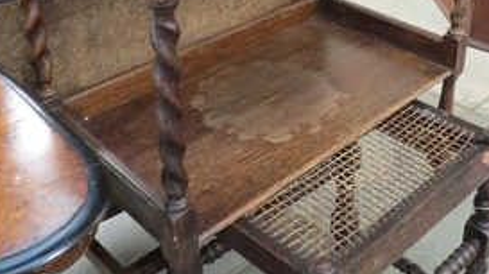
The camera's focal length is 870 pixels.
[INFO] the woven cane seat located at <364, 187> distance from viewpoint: 136.0 cm
